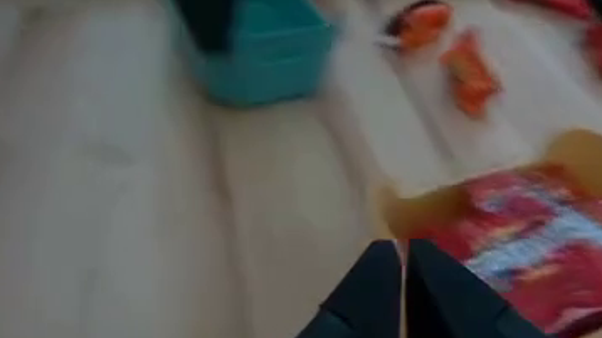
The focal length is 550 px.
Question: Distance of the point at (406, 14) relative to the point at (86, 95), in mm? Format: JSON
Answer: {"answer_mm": 249}

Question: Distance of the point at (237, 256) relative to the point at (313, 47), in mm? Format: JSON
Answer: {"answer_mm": 148}

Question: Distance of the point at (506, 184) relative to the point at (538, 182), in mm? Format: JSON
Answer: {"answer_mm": 17}

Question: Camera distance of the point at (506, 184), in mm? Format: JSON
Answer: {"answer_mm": 269}

